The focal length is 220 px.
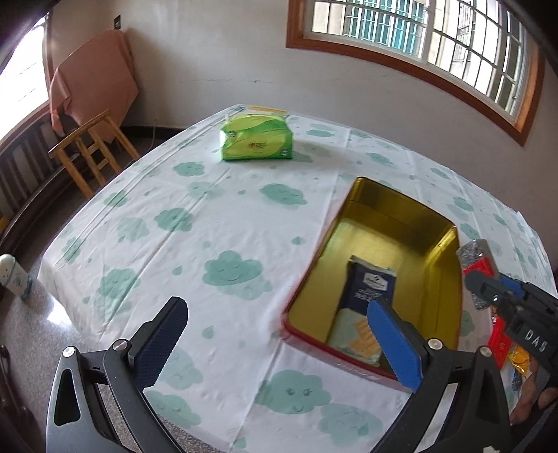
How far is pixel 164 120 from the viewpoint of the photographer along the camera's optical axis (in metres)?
1.570

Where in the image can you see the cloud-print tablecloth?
(216, 244)

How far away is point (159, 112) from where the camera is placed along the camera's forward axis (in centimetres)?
152.8

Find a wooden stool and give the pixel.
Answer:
(90, 146)

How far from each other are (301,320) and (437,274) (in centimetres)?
21.1

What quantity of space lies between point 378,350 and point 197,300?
7.57 inches

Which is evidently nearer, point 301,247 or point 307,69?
point 301,247

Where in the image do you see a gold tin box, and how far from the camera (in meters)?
(450, 303), 0.188 meters

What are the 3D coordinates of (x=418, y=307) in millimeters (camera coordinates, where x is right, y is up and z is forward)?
(175, -87, 215)

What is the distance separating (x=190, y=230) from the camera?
27.4 centimetres

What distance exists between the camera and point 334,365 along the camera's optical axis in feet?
0.582

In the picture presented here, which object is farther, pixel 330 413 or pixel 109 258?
pixel 109 258

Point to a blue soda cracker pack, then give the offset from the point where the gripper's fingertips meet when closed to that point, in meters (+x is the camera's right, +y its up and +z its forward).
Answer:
[369,289], offset (0.099, -0.022, 0.080)

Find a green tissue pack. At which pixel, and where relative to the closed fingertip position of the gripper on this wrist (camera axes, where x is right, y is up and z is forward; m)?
(256, 138), offset (-0.038, 0.214, 0.229)

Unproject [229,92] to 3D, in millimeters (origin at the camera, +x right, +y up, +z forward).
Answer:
(-332, 995, 1210)

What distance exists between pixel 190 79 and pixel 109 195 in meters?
1.475

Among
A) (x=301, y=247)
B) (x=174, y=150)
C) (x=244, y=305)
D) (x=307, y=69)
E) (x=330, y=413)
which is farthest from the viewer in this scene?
(x=307, y=69)

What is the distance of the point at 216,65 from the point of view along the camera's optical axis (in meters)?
1.079

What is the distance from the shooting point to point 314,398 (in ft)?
0.511

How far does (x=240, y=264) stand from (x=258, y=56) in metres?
1.344

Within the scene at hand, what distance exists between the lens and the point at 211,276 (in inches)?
9.18

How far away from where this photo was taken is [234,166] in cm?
37.2
